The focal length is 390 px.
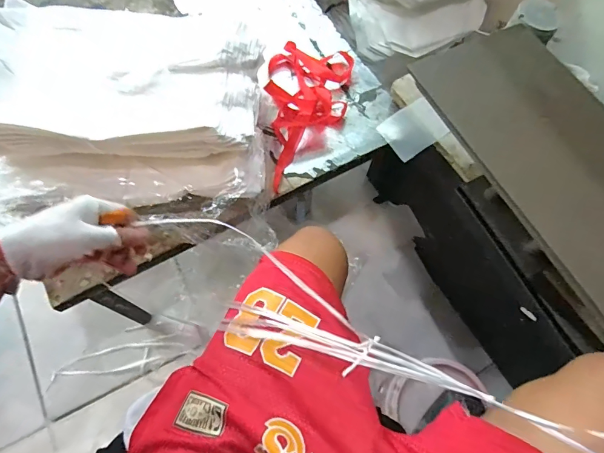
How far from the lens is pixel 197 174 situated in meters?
0.683

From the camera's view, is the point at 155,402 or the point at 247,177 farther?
the point at 247,177

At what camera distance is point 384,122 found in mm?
812

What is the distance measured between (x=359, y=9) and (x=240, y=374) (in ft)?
3.640

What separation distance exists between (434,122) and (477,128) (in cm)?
8.8

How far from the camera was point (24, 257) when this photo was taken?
0.372 meters

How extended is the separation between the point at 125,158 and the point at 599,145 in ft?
2.621

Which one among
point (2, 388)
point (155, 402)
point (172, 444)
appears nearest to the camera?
point (172, 444)

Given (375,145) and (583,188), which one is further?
(375,145)

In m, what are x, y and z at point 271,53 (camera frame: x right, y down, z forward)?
(-0.068, -0.385, 0.874)

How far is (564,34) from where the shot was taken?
1023mm

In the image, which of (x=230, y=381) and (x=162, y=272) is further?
(x=162, y=272)

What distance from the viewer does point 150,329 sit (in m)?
1.015

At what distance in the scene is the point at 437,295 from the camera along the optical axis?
40.01 inches

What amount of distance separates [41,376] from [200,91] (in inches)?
31.80

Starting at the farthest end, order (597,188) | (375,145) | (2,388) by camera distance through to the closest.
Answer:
(2,388) → (375,145) → (597,188)

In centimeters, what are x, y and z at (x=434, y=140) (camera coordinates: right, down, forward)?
(26.4, -17.0, 76.9)

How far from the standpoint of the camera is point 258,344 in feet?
1.482

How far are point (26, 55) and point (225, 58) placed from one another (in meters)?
0.356

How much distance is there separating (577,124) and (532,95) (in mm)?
89

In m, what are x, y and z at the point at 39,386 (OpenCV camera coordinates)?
(-0.631, 0.383, 0.962)

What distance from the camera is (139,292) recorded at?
1012mm

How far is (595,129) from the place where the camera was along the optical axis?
2.091 ft
